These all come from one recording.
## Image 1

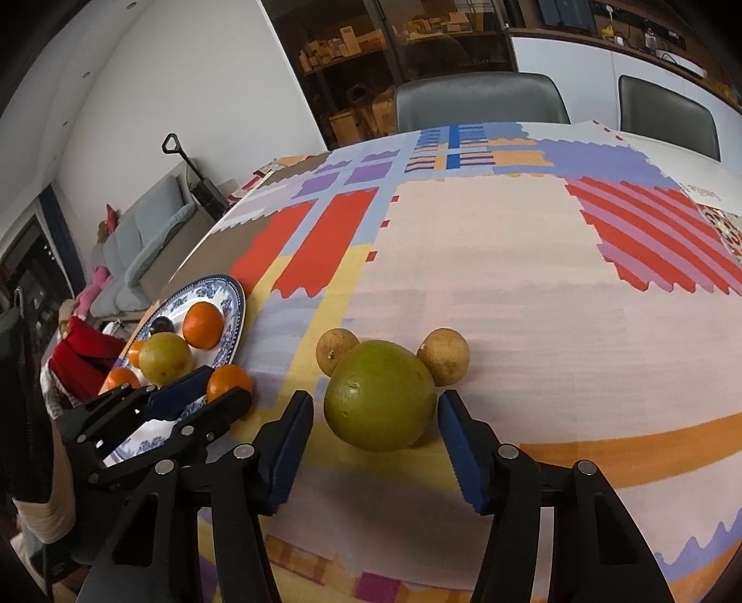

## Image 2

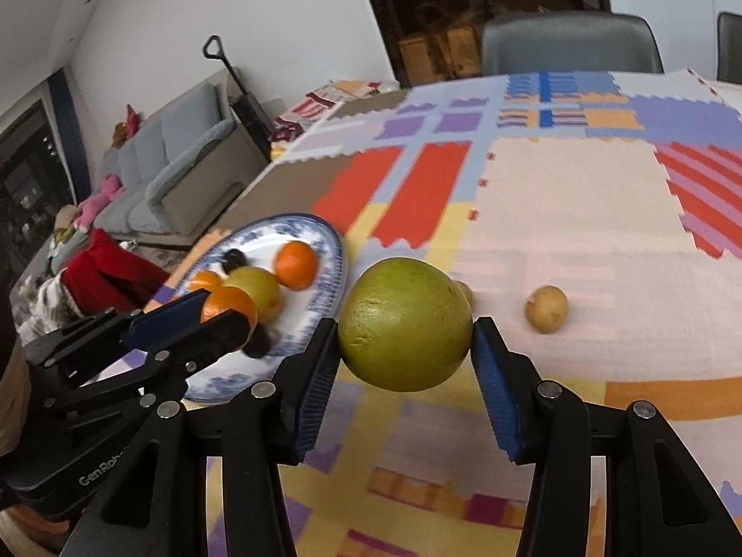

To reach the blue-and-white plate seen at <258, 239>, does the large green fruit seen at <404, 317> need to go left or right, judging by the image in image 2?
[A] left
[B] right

A

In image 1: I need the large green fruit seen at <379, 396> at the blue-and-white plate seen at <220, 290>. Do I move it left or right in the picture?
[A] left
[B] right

A

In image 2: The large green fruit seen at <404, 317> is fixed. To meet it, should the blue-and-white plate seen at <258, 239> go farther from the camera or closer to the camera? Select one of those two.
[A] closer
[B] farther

A

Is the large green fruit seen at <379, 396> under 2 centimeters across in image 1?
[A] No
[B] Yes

A

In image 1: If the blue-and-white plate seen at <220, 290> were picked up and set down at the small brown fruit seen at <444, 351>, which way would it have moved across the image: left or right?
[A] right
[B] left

A

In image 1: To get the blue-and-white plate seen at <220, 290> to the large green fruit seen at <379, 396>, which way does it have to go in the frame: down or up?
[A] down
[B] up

A

